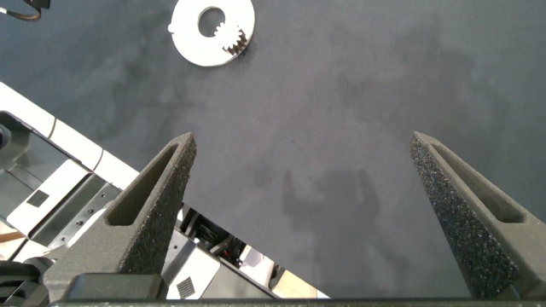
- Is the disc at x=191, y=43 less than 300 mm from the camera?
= no
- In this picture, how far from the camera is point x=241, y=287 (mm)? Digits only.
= 411
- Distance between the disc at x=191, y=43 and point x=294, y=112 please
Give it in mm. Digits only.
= 198
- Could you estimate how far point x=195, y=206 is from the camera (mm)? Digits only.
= 431
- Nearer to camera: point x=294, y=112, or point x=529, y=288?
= point x=529, y=288
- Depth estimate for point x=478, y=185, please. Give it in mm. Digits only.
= 91
